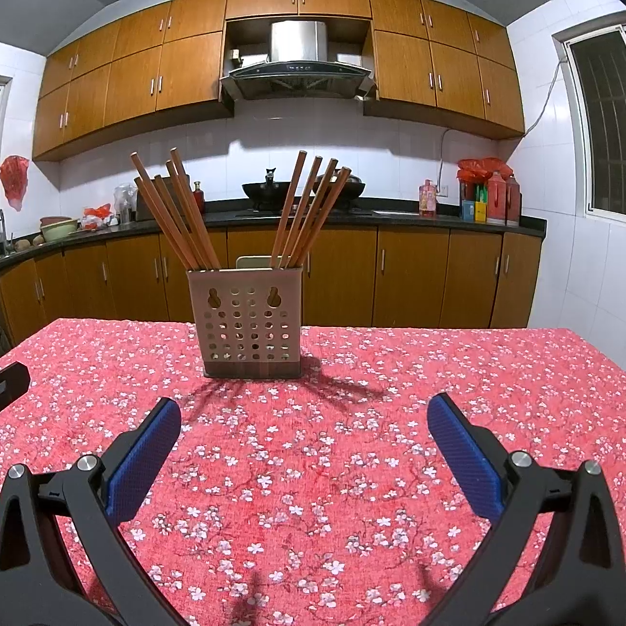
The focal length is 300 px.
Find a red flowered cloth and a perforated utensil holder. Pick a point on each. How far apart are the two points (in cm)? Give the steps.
Red flowered cloth: at (306, 501), depth ≈ 20.5 cm
Perforated utensil holder: at (245, 311), depth ≈ 33.9 cm
Gap in the image plane ≈ 16.8 cm
Depth gap = 33.9 − 20.5 = 13.4 cm
Total distance = √(gap in the image plane² + depth gap²) = √(16.8² + 13.4²) = 21.5 cm
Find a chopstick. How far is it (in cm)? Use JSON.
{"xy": [282, 261], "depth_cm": 31.8}
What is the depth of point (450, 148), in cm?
176.2
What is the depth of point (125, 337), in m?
0.467
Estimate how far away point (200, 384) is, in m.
0.357
